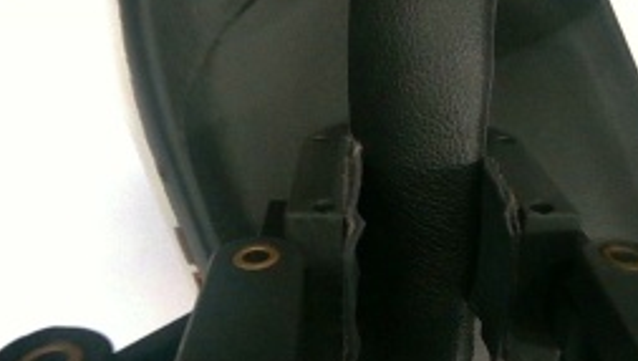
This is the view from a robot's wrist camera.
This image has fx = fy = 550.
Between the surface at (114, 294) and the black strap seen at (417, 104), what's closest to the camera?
The black strap seen at (417, 104).
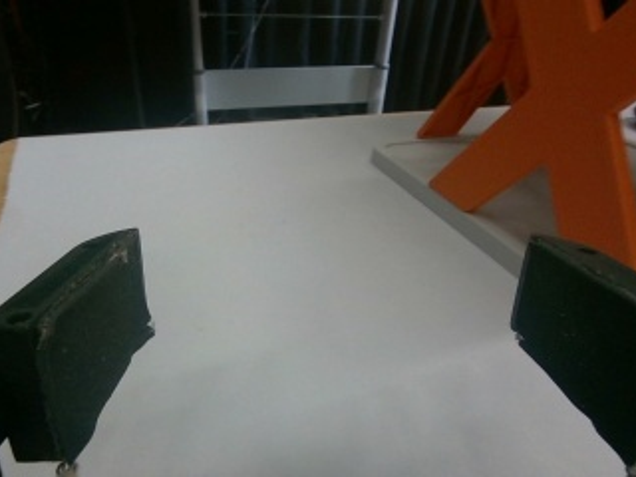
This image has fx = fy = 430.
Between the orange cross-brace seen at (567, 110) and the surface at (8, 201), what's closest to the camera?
The orange cross-brace seen at (567, 110).
